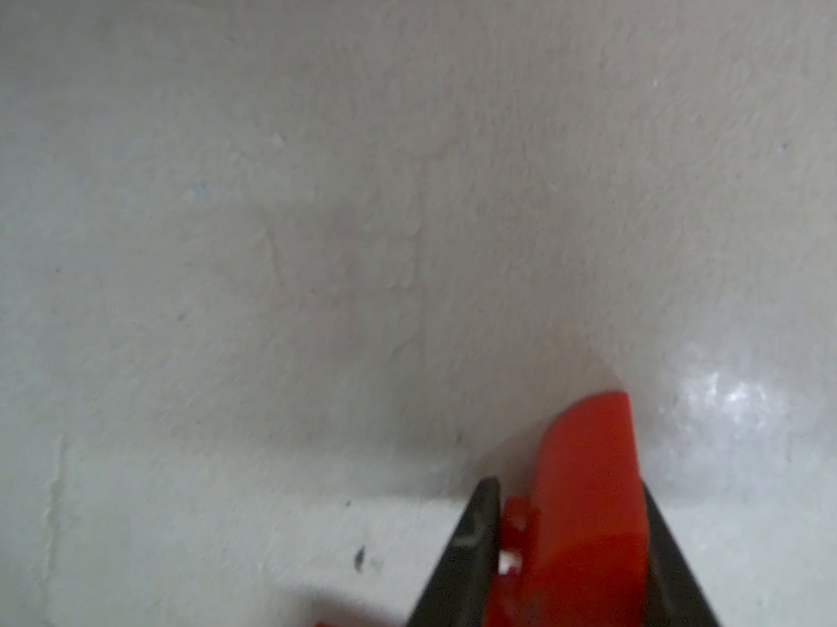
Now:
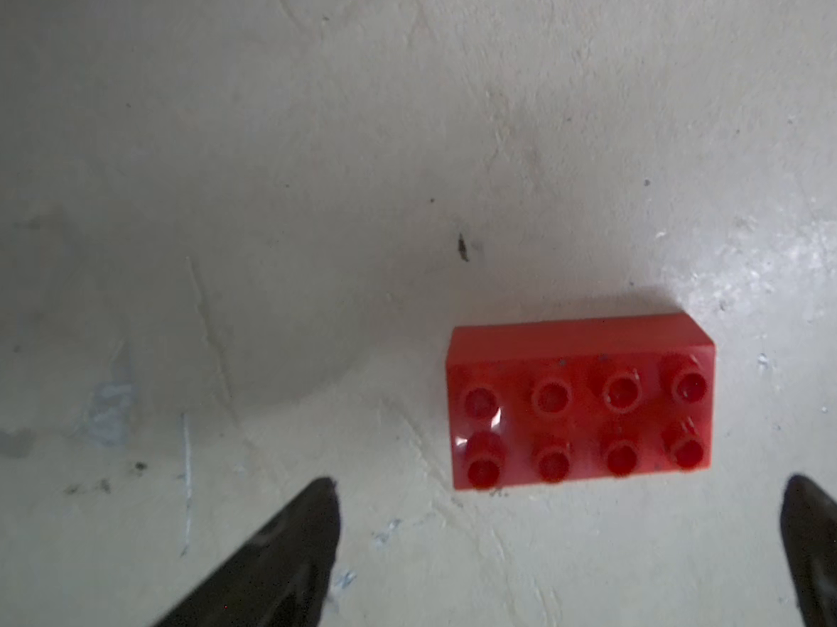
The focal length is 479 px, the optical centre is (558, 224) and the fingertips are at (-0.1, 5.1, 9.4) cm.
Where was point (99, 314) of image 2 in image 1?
out of view
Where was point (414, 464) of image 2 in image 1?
out of view
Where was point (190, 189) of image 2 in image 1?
[91, 377]
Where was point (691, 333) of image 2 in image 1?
out of view
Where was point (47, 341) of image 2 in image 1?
out of view
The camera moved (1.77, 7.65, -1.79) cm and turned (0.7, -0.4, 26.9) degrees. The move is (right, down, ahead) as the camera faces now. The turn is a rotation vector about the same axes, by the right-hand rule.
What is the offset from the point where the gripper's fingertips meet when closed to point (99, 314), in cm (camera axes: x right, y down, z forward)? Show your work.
Same point in image 1: out of view, so can't triangulate
Depth by eye ≈ 11.6 cm
Right of the camera = (x - centre x) * depth / focal length = (99 - 558) * 11.6 / 479 = -11.1 cm
Down from the camera = (y - centre y) * depth / focal length = (314 - 224) * 11.6 / 479 = 2.2 cm
Offset = (right, down, depth) - fingertips = (-11.1, 2.2, 11.6) - (-0.1, 5.1, 9.4) = (-11.0, -2.9, 2.2) cm
Between the fingers? no
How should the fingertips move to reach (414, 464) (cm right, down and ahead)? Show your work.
Same point in image 1: out of view, so can't triangulate
Depth by eye ≈ 13.2 cm
Right of the camera ≈ -4.0 cm
Down from the camera ≈ 6.2 cm
Offset = (right, down, depth) - fingertips = (-4.0, 6.2, 13.2) - (-0.1, 5.1, 9.4) = (-3.9, 1.1, 3.8) cm
Between the fingers? no
